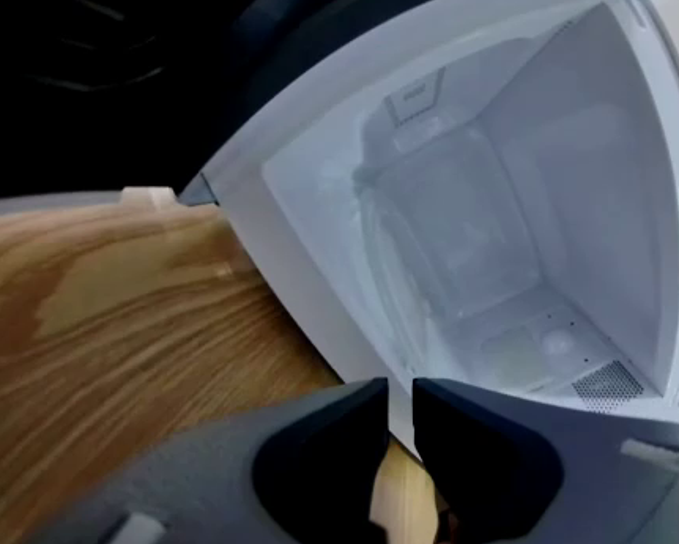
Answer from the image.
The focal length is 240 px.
[request] Going by depth from the camera, is the spot at (322,376) the nearer one relative to the glassy plate at (448,243)? Write 1 for yes and 0 for no.
[reply] 1
[request] Depth estimate for the spot at (437,120), please.
[reply] 24.8 cm
[request] What is the distance between the camera and the spot at (216,286)?
[reply] 10.8 cm
[request] In this picture, how far from the camera is the spot at (358,76)?
[reply] 7.1 cm
[request] i need the depth for the spot at (204,303)
[reply] 10.0 cm
[request] The spot at (189,301) or the spot at (341,365), farther from camera?
[reply] the spot at (341,365)
